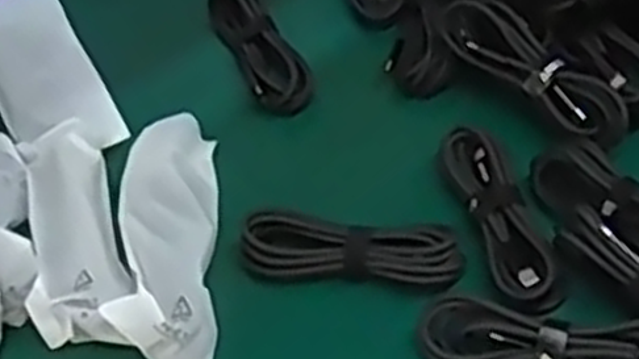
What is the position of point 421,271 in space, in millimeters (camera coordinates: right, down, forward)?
(50, 45, 485)

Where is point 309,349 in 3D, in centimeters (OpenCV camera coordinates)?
(-0.5, 8.2, 47.9)

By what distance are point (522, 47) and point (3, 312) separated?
0.303 meters

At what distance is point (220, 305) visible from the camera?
50.3 cm

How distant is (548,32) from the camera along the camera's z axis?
0.547 metres

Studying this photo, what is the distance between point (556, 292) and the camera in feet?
1.578

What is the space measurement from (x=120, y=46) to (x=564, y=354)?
359mm

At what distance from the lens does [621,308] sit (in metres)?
0.456

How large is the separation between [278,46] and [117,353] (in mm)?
205

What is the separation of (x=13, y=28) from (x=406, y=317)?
0.327 metres

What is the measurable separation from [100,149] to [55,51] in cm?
9.0

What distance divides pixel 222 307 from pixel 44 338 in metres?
0.089

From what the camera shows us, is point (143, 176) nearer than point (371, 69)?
Yes

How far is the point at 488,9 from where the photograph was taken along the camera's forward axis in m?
0.536

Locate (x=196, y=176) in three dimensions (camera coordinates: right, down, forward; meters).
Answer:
(-0.066, -0.001, 0.540)

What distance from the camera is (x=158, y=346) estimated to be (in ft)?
1.549

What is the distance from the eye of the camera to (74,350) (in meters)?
0.504

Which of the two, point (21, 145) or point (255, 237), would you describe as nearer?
point (255, 237)

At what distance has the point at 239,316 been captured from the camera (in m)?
0.496

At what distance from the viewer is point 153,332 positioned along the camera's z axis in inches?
18.50

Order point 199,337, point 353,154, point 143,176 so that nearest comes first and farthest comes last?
1. point 199,337
2. point 143,176
3. point 353,154

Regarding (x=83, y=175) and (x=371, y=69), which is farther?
(x=371, y=69)

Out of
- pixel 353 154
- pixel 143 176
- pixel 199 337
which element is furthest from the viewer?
pixel 353 154
